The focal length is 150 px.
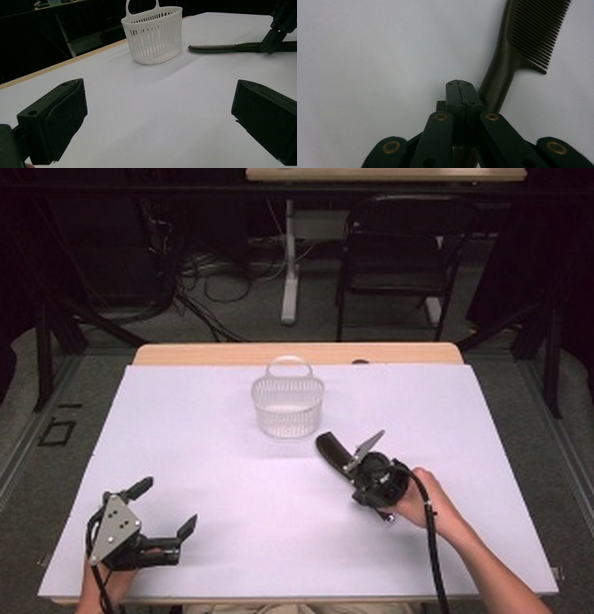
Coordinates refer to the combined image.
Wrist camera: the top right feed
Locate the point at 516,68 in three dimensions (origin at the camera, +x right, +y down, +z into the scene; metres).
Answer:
(0.053, -0.012, 0.115)

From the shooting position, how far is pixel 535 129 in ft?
0.371

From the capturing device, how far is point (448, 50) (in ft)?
0.393

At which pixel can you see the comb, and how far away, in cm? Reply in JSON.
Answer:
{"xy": [507, 59], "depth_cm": 11.3}

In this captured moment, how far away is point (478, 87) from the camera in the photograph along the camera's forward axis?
0.116 meters

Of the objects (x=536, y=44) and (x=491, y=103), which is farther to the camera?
(x=536, y=44)

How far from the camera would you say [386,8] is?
12.4 centimetres

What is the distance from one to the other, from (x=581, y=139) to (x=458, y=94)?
0.343ft

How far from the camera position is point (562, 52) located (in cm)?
11.9

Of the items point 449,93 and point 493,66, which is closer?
point 449,93

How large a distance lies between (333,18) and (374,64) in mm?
53

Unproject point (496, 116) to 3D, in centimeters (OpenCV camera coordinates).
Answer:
(2.3, 1.5, 7.0)

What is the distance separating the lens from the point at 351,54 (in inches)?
4.72

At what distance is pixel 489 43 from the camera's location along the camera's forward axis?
0.394ft

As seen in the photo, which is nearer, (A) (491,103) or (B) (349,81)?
(A) (491,103)

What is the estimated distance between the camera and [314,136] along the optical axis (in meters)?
0.113

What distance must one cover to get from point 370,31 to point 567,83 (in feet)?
0.524
